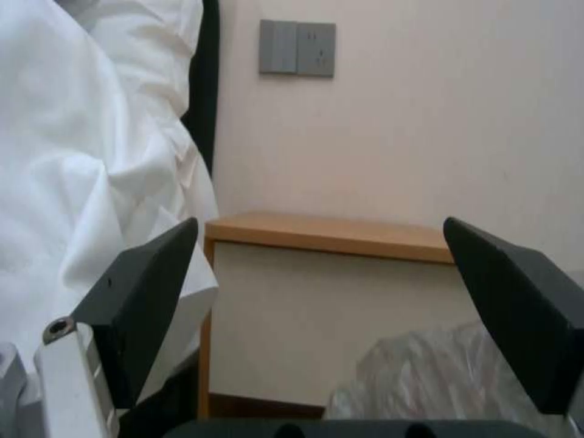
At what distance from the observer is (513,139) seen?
0.64m

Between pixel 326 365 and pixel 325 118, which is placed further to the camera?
pixel 325 118

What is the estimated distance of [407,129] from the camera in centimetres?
67.0

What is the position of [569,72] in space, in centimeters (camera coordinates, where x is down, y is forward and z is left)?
(-23.1, 62.0, -58.6)

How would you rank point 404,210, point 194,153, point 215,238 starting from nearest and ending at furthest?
point 215,238, point 194,153, point 404,210

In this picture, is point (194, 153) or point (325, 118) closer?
point (194, 153)

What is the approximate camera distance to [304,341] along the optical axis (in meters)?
0.37

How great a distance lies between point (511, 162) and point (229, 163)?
636 mm

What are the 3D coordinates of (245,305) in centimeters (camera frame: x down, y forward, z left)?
(8.2, 37.7, 5.9)

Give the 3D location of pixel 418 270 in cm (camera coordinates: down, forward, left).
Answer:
(4.5, 34.3, -14.6)

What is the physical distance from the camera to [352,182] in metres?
0.69

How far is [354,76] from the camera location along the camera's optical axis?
0.68 meters

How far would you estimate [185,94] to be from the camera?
0.58 metres

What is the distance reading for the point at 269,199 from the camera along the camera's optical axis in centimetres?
72.0

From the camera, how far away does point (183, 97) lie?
1.885 ft

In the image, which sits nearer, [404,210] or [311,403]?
[311,403]

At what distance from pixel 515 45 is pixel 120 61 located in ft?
2.55

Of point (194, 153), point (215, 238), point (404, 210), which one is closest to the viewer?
point (215, 238)

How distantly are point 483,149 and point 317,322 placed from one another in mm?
528

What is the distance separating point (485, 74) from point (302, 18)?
1.362 ft

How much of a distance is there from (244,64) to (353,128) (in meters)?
0.28

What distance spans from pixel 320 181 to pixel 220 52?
33.3 cm

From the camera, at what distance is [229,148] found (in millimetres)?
724
